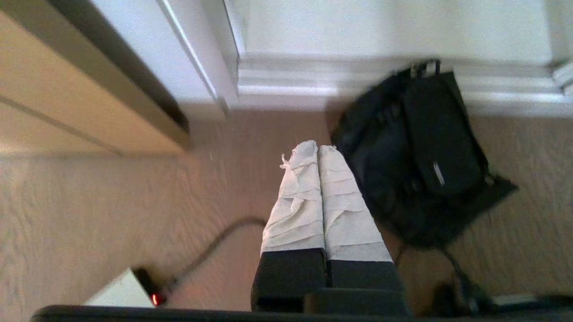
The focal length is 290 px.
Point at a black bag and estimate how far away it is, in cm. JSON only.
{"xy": [404, 141], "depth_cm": 59.9}
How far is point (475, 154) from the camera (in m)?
0.617
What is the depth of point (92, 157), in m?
0.664
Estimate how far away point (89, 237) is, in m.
0.636
